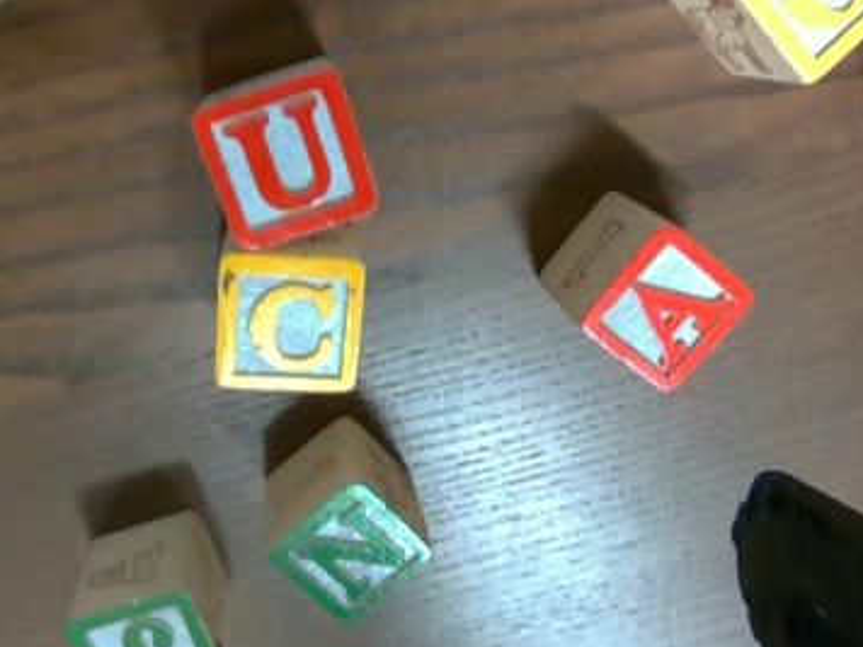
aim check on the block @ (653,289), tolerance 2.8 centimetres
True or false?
False
